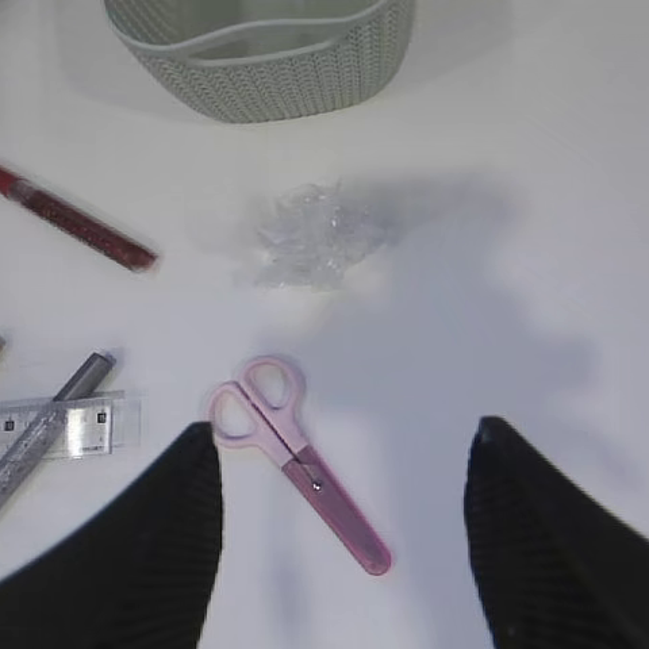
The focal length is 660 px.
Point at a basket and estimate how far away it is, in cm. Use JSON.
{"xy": [264, 61], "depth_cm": 31.6}
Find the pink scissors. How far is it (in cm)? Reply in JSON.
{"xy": [300, 464], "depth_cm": 33.4}
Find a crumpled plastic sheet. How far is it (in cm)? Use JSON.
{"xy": [310, 237], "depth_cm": 37.1}
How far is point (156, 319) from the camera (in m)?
0.369
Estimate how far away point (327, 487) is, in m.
0.329
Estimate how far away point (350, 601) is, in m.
0.319
